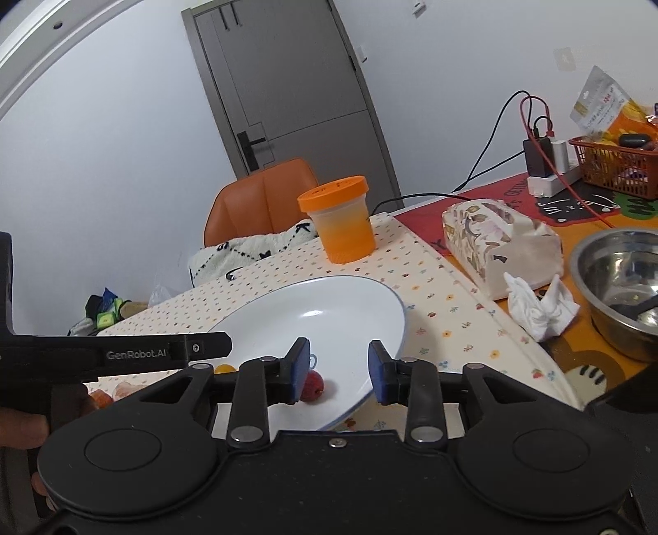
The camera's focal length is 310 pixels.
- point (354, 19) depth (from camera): 124.4 cm
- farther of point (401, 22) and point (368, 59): point (368, 59)
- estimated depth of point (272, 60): 142.2 cm
